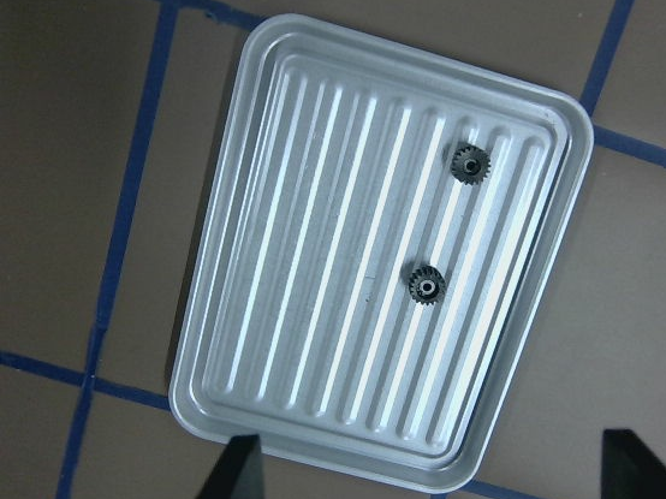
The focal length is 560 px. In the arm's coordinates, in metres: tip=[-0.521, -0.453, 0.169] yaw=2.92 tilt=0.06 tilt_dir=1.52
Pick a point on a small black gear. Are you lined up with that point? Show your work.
Small black gear: at (471, 162)
Where the gripper would land: (404, 288)
Error right in the image ≈ 0.039 m
Error up in the image ≈ 0.075 m
Image right, in the arm's axes = (cos(yaw), sin(yaw)) = (cos(2.92), sin(2.92)) = (-0.976, 0.220)
Image up, in the arm's axes = (-sin(yaw), cos(yaw)) = (-0.220, -0.976)
Move = error right × image right + error up × image up = 0.039 × (-0.976, 0.220) + 0.075 × (-0.220, -0.976) = (-0.055, -0.065) m
New position = tip + move = (-0.521, -0.453) + (-0.055, -0.065) = (-0.576, -0.518) m
Distance to move = √((-0.055)² + (-0.065)²) = 0.085 m
Lined up (within 0.02 m)? 0.085 ≥ 0.02, so no
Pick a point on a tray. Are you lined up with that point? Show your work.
Tray: at (310, 346)
Where the gripper would land: (404, 288)
Error right in the image ≈ -0.059 m
Error up in the image ≈ -0.036 m
Image right, in the arm's axes = (cos(yaw), sin(yaw)) = (cos(2.92), sin(2.92)) = (-0.976, 0.220)
Image up, in the arm's axes = (-sin(yaw), cos(yaw)) = (-0.220, -0.976)
Move = error right × image right + error up × image up = -0.059 × (-0.976, 0.220) + (-0.036) × (-0.220, -0.976) = (0.066, 0.022) m
New position = tip + move = (-0.521, -0.453) + (0.066, 0.022) = (-0.455, -0.431) m
Distance to move = √(0.066² + 0.022²) = 0.070 m
Lined up (within 0.02 m)? 0.070 ≥ 0.02, so no
